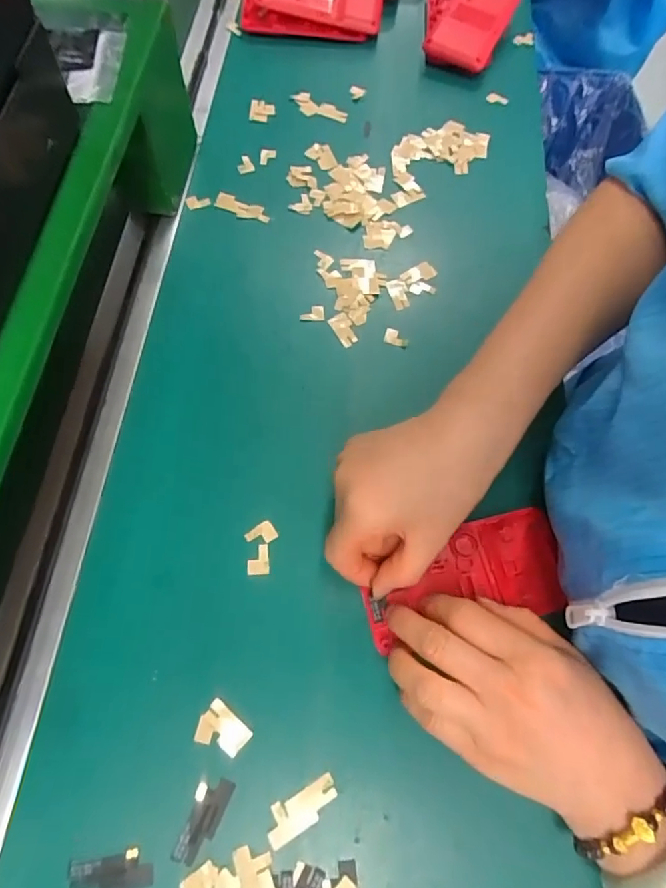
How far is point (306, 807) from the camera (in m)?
0.271
